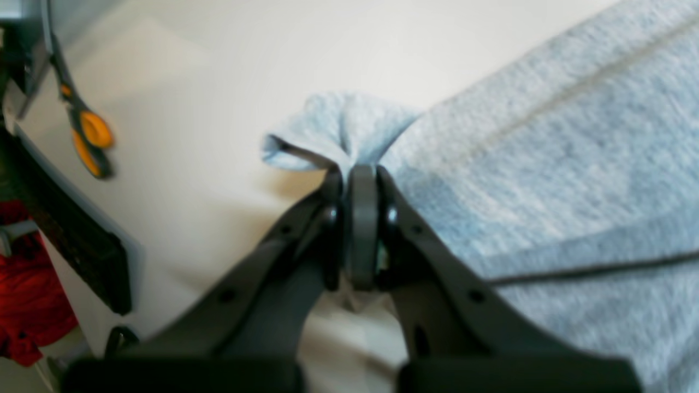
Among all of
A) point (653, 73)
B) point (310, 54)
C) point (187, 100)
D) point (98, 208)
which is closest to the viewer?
point (653, 73)

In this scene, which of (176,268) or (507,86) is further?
(176,268)

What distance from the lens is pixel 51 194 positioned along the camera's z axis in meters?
0.45

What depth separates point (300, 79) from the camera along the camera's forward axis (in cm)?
20.7

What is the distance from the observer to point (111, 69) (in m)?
0.34

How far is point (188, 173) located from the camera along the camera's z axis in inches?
12.16

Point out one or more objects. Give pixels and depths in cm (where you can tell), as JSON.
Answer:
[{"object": "dark block", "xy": [71, 240], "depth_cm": 41.9}, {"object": "T-shirt", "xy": [344, 125]}]

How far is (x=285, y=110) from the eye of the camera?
0.22 m

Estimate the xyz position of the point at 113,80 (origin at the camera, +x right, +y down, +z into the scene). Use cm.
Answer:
(-28.1, -13.8, 34.0)

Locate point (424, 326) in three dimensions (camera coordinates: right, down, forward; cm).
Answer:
(1.8, 3.3, 7.7)

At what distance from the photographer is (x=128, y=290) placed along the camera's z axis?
1.450 feet

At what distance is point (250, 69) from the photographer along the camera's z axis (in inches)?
9.01

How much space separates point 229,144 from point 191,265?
0.572ft

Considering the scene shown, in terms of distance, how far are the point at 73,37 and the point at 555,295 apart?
0.56 meters

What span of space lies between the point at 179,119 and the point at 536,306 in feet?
1.08

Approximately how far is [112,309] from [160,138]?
0.30 m

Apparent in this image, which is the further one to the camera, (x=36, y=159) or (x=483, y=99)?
(x=36, y=159)

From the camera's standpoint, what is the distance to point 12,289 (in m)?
1.09
